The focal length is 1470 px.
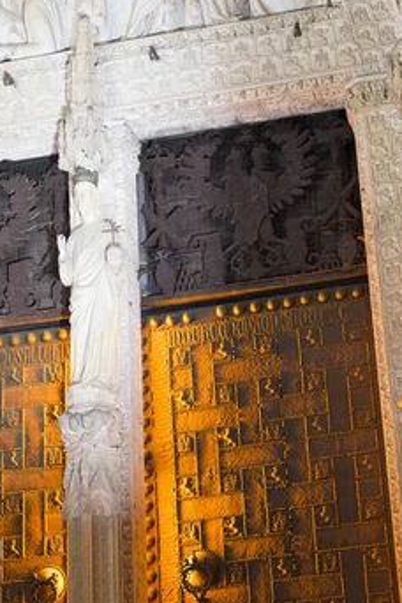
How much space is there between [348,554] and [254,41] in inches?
154

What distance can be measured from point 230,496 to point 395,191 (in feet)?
8.01

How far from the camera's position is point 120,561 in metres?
9.85

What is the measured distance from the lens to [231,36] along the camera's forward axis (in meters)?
11.2

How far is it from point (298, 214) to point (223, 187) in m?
0.63

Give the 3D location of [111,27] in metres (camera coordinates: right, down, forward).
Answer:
(-0.70, -2.17, 11.59)

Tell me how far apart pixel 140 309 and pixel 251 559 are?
2.06m

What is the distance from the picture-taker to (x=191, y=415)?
418 inches

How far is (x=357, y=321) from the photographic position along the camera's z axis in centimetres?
1055

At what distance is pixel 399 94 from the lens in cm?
1041

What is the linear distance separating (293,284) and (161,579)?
2.31 meters

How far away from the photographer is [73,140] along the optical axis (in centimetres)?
1083

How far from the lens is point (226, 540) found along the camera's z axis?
10.2 meters

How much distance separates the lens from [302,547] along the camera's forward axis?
33.0 ft

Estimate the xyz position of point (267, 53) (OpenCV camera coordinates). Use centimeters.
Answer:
(50, -187, 1107)

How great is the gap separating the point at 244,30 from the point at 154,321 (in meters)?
2.32

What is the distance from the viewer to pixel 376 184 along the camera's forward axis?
34.1 ft

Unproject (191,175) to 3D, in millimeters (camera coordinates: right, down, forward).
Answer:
(-75, -969, 11270)
